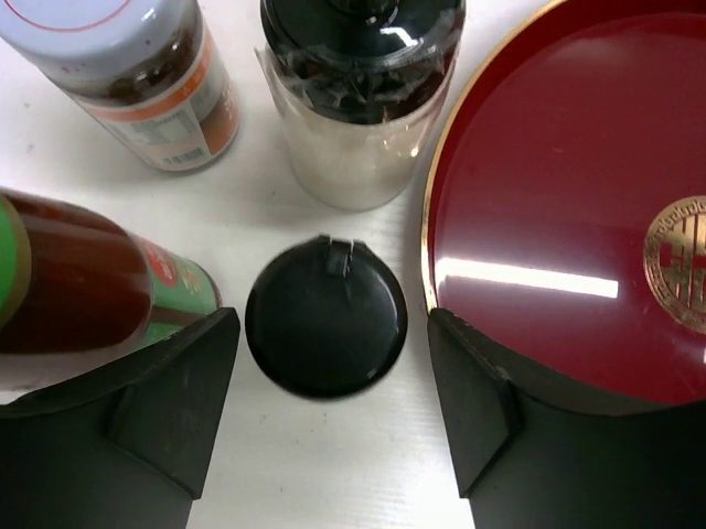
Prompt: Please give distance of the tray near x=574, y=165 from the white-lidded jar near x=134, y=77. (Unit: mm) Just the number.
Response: 206

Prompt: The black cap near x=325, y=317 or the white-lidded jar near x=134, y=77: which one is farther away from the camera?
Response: white-lidded jar

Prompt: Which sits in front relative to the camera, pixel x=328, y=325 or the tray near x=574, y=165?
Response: pixel x=328, y=325

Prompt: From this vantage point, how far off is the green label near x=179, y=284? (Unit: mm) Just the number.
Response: 155

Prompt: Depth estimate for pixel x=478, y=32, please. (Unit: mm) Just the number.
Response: 235

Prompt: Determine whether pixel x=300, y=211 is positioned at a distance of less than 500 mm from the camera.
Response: yes

